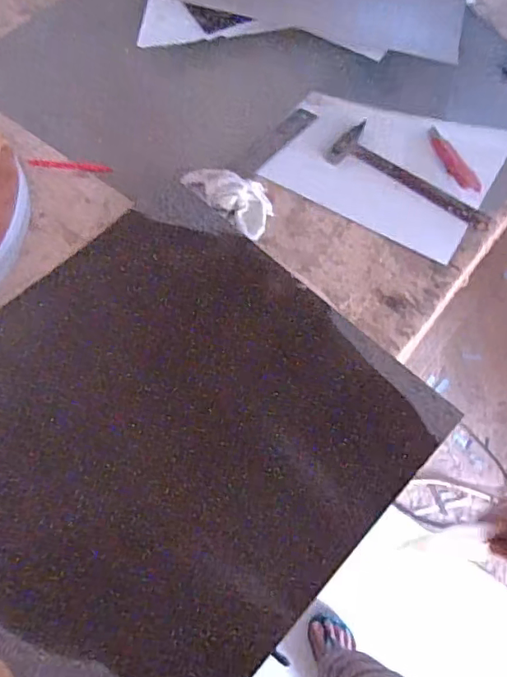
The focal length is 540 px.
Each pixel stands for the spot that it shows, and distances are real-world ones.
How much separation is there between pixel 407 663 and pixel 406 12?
1445mm

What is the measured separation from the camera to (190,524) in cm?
57.0

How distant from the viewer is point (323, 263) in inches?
31.23

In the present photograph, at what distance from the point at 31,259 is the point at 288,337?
0.39m

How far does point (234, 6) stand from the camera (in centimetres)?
97.7

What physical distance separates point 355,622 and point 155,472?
107.2cm

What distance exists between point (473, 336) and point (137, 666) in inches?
51.18

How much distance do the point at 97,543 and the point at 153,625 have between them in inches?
3.83

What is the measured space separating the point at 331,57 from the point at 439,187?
332 millimetres

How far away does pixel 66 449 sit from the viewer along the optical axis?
0.58 m

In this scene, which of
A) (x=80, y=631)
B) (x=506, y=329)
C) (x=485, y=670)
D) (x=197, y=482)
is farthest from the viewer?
(x=506, y=329)

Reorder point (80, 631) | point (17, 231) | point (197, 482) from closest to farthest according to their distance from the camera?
point (80, 631) → point (197, 482) → point (17, 231)

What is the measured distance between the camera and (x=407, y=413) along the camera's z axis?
0.61 metres

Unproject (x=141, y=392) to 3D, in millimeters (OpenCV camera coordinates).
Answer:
(-127, 61, 608)

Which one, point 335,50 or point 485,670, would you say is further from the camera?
point 485,670

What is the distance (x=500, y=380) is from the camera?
1.51 meters

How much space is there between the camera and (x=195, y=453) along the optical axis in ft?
1.97

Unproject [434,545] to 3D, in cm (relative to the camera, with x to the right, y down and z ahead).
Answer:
(46.5, 53.3, 138.3)

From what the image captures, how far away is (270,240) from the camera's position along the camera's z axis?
2.641 feet

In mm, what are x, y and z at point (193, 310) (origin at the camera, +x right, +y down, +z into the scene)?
(-72, -33, 650)

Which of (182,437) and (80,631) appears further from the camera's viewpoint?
(182,437)

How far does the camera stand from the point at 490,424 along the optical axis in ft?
4.96

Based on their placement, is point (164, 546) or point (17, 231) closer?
point (164, 546)
